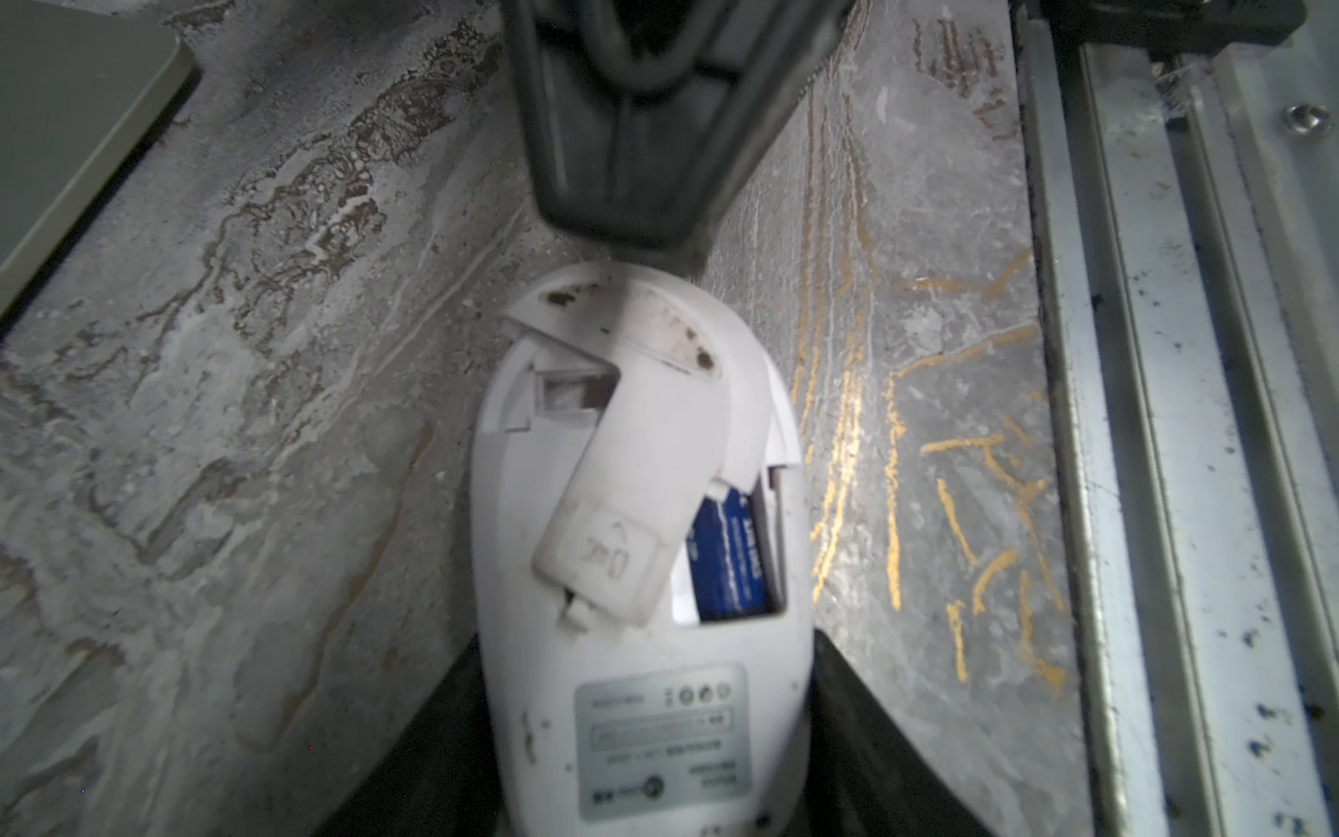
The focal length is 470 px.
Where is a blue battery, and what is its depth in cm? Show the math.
Pixel: (722, 536)
Edge pixels: (690, 561), (759, 549)
Span in pixels = sqrt((759 - 690)**2 + (561 - 549)**2) = 70 px
Physical span ~ 1.2 cm
Depth = focal length * physical span / span in pixels = 470 * 1.2 / 70 = 8.1 cm
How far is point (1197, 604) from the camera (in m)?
0.10
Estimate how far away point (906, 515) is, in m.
0.11
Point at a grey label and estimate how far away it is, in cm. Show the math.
Pixel: (662, 727)
Edge pixels: (578, 753), (748, 731)
Span in pixels = sqrt((748 - 578)**2 + (753 - 731)**2) = 171 px
Physical span ~ 2.7 cm
Depth = focal length * physical span / span in pixels = 470 * 2.7 / 171 = 7.4 cm
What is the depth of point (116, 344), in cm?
12.5
